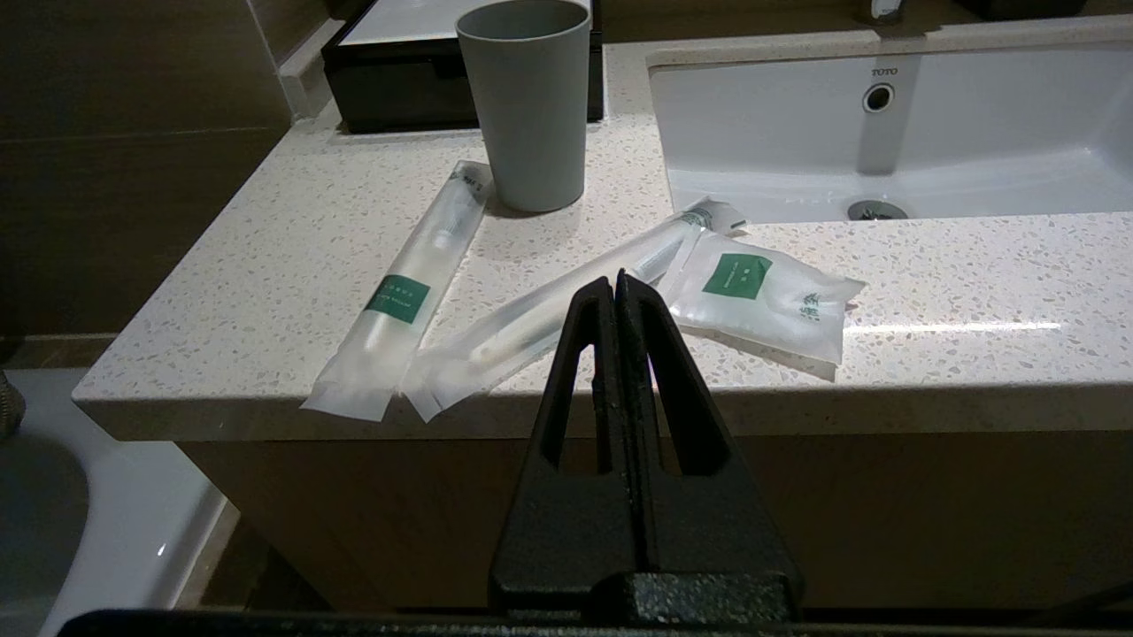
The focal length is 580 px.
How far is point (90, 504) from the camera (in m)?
0.51
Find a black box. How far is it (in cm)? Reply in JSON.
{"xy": [398, 71], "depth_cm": 43.4}
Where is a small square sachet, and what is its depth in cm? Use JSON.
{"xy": [761, 296], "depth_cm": 27.6}
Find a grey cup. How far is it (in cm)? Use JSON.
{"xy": [528, 98], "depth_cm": 31.3}
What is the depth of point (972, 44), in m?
0.55
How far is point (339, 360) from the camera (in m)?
0.28
